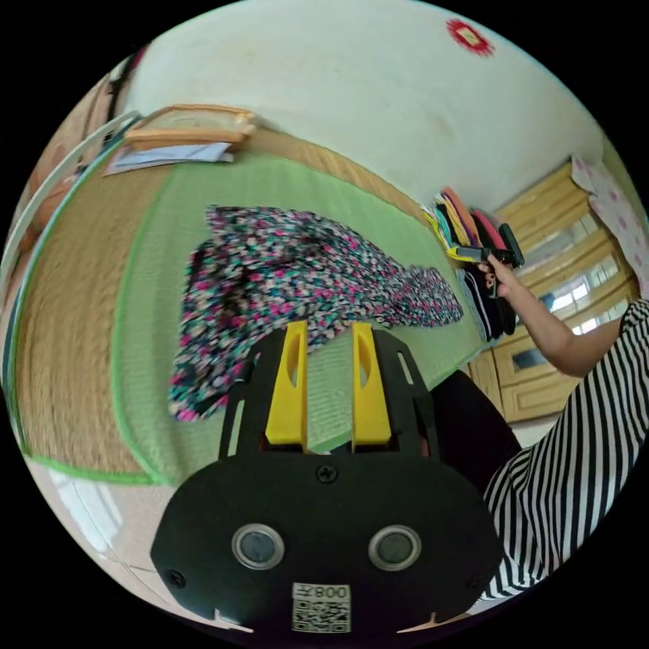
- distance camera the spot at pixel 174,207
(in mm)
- 223 millimeters
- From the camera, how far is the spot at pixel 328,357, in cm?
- 28.8 centimeters
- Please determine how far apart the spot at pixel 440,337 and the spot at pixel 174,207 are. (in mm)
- 681 millimeters
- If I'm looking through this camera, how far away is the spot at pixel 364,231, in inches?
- 19.1 inches
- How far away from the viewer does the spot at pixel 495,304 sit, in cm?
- 69.7 centimeters
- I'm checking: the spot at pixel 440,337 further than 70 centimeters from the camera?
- nope
